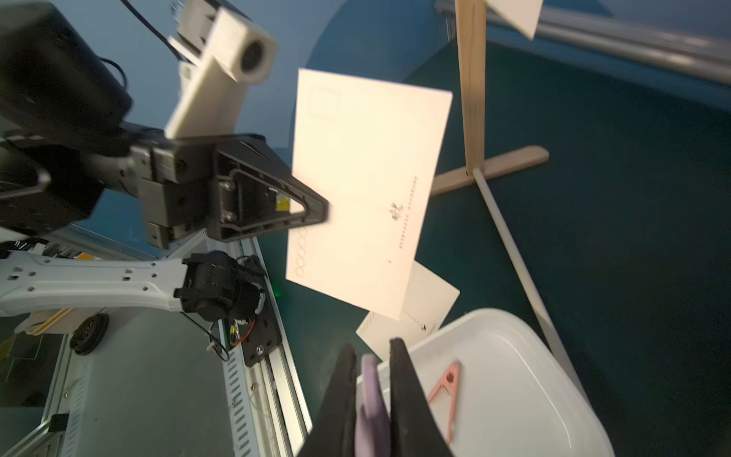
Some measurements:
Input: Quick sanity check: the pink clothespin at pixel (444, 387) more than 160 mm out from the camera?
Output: Yes.
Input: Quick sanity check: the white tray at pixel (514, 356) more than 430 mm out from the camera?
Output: No.
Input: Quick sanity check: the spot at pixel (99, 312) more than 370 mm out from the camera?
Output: Yes.
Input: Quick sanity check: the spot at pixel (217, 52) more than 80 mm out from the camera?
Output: Yes.
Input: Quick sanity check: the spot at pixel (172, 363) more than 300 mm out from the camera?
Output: Yes.
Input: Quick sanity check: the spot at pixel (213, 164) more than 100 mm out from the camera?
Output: Yes.
